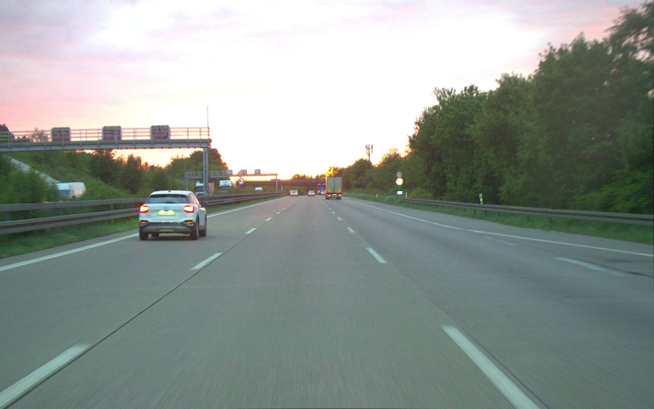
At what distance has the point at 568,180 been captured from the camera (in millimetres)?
62469

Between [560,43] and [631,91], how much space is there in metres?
4.81

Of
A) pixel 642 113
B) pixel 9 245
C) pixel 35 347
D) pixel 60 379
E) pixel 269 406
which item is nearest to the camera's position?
pixel 269 406

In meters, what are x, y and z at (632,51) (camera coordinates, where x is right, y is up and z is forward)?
(13.09, 6.30, 49.71)

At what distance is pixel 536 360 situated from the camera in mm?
10592

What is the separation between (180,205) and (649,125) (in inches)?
968

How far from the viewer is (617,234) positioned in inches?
1449

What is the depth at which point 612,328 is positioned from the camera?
13225mm

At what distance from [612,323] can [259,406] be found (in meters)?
6.69

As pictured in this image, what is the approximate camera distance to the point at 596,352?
436 inches

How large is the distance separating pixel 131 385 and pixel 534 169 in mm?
63456

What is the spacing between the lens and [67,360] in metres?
10.5

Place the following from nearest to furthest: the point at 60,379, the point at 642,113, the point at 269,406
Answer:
the point at 269,406 < the point at 60,379 < the point at 642,113

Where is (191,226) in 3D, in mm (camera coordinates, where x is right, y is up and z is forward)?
(-3734, -712, 32688)

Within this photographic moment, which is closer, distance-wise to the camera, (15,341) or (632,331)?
(15,341)

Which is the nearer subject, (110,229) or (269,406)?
(269,406)

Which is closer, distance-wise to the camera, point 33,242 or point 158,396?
point 158,396

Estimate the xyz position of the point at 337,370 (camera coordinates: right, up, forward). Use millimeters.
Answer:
(112, -1446, 9999)

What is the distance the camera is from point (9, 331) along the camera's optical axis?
12690 millimetres

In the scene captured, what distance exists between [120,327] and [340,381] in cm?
444

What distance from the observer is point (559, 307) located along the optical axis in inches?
607

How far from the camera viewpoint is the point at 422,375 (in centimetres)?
974

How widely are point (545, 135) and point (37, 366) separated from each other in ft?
208
